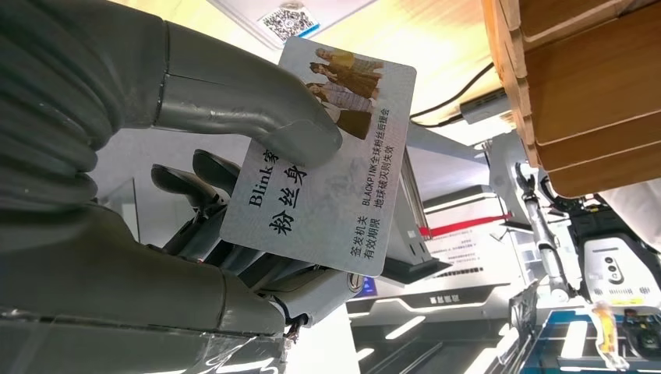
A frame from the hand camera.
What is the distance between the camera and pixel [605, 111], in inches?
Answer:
6.5 in
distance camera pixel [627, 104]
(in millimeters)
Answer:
161 mm
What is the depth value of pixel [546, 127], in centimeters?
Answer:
18.1 cm
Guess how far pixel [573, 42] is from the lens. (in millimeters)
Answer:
179 mm
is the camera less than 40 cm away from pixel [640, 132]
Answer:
yes
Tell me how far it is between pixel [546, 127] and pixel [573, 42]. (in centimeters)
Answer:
4.7 cm
